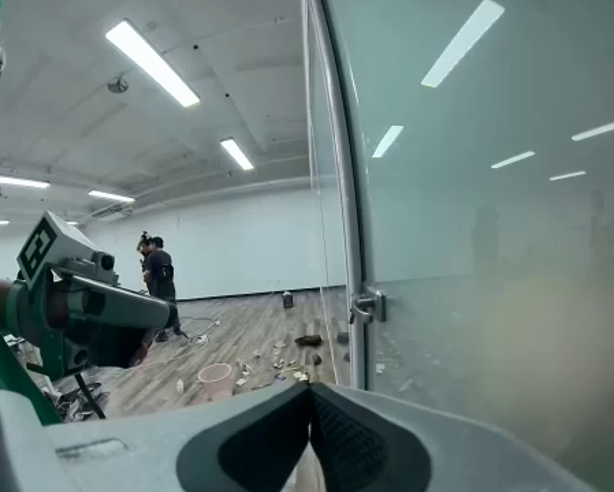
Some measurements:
> Let me know the depth of the spot at pixel (163, 354). No need to be exact.
7 feet
> Let me know the depth of the spot at pixel (261, 111). No need to be exact.
11 feet
> Let me know the depth of the spot at pixel (163, 130). No need to be exact.
10 feet
> Let me know the depth of the spot at pixel (256, 97). No need to be exact.
10 feet
> Let me know the depth of the spot at pixel (212, 319). No need to be exact.
11 feet
> Let me know the depth of the spot at pixel (250, 226). No need to be exact.
16 feet
> Pick the farther one: the spot at pixel (253, 202) or the handle at pixel (363, 308).
the spot at pixel (253, 202)
> how far apart the spot at pixel (163, 354) and the handle at pixel (363, 308)
No need to be exact.
10 feet
